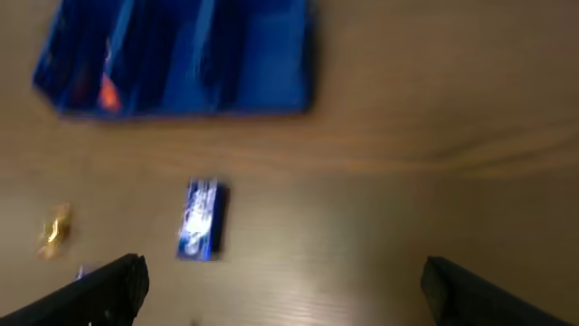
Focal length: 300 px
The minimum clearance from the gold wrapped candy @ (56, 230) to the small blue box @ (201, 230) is 16 cm.
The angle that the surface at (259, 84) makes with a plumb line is 88 degrees.
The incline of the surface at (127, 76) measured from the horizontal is 88 degrees.
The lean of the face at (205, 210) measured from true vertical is 88 degrees.
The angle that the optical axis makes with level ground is 69 degrees.
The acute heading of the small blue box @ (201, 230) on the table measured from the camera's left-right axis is 85 degrees.
